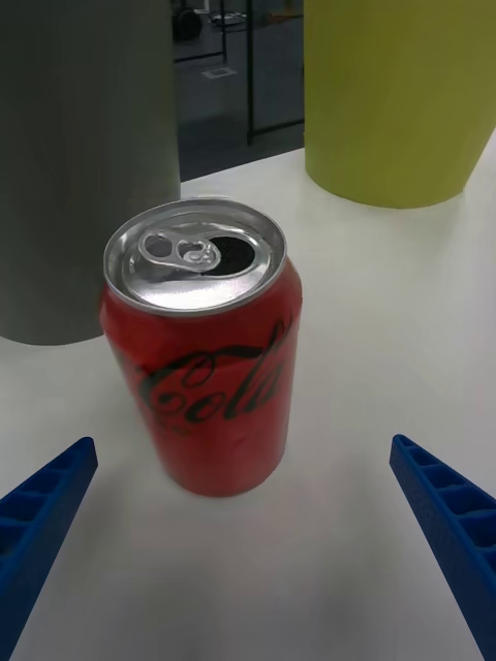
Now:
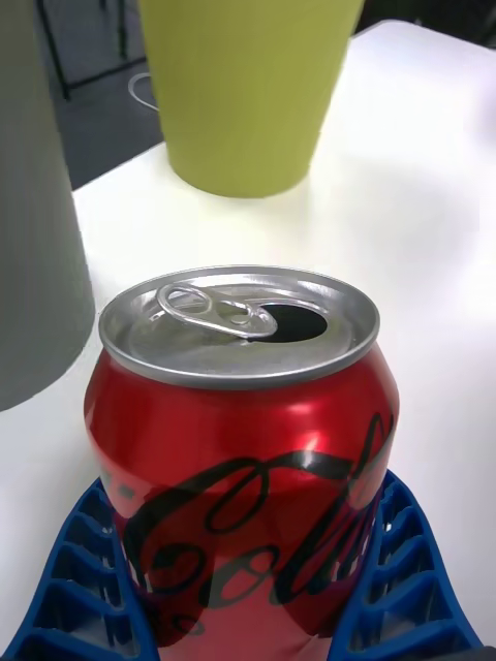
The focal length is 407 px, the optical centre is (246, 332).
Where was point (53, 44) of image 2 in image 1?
[251, 95]
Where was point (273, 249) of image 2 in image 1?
[391, 260]
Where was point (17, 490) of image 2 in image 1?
[33, 421]
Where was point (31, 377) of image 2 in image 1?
[89, 318]
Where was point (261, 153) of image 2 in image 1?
[403, 154]
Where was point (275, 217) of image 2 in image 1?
[404, 229]
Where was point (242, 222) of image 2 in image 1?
[363, 228]
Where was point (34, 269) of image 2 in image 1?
[108, 196]
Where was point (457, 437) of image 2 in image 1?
out of view
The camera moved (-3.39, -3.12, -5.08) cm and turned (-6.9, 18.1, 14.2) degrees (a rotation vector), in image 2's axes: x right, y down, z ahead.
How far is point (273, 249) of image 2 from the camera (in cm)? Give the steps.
Same point in image 1: (391, 260)
Lens distortion: small
With the camera's turn undone = (391, 260) rotated by (6.9, -18.1, -14.2) degrees = (233, 196)
Disparity in y = 196 - 249 = -53 px
Pixels from centre = 196 - 332 = -136 px
Depth = (focal length * move down - pixels from centre * move ahead) / disparity = (407 * (-3.12) - (-136) * (-5.08)) / (-53) = (-1269.84 - 690.88) / (-53) = -1960.72 / (-53) = 37.0 cm
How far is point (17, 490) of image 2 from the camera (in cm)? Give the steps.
Same point in image 1: (33, 421)
Lens distortion: small
With the camera's turn undone = (33, 421) rotated by (6.9, -18.1, -14.2) degrees = (-126, 464)
Disparity in x = -126 - 17 = -143 px
Pixels from centre = -126 - 246 = -372 px
Depth = (focal length * move right - pixels from centre * move ahead) / disparity = (407 * (-3.39) - (-372) * (-5.08)) / (-143) = (-1379.73 - 1889.76) / (-143) = -3269.49 / (-143) = 22.9 cm
